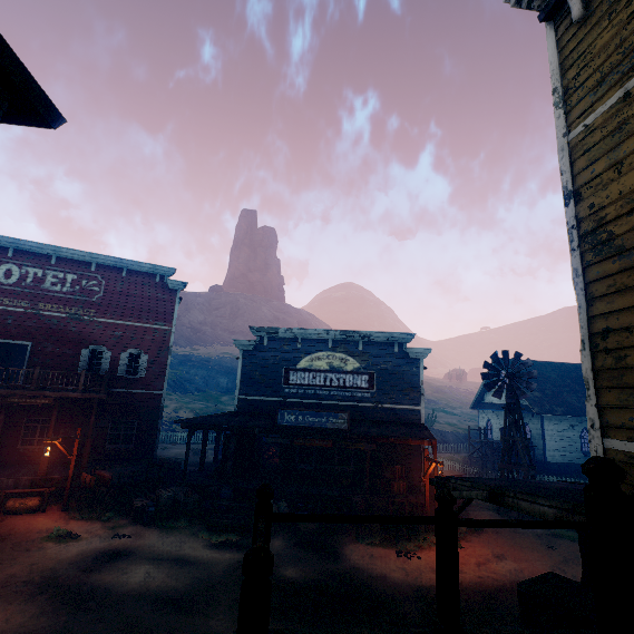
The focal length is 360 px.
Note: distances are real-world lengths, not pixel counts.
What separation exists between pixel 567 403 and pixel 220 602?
114 ft

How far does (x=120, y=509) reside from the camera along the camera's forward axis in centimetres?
1555

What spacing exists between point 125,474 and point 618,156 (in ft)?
60.6

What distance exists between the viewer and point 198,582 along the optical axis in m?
10.1

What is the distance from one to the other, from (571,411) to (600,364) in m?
34.6

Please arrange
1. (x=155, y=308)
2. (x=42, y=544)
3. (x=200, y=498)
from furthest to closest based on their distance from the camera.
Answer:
1. (x=155, y=308)
2. (x=200, y=498)
3. (x=42, y=544)

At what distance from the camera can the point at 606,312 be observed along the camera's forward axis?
422 cm

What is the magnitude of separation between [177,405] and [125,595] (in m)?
37.5

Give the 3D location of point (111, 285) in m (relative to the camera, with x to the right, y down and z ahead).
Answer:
(-12.54, -1.91, 21.51)

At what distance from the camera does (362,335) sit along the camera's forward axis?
1959 centimetres

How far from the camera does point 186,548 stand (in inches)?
477

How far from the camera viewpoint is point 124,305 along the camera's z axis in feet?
71.0

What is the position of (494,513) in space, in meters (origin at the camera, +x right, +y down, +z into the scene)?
(8.72, 9.68, 17.82)

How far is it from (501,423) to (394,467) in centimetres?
2553

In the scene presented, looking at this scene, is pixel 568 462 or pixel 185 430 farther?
pixel 185 430

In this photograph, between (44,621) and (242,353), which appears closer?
(44,621)

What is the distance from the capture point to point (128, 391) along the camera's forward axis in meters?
21.0

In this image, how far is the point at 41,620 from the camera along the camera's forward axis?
26.5 ft

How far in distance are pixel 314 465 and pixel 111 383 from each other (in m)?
12.6

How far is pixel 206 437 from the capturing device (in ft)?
64.2

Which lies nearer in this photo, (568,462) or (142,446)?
(142,446)

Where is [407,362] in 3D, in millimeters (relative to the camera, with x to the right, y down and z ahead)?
(4839, 2462, 19340)

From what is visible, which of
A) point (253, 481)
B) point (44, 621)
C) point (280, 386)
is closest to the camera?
point (44, 621)
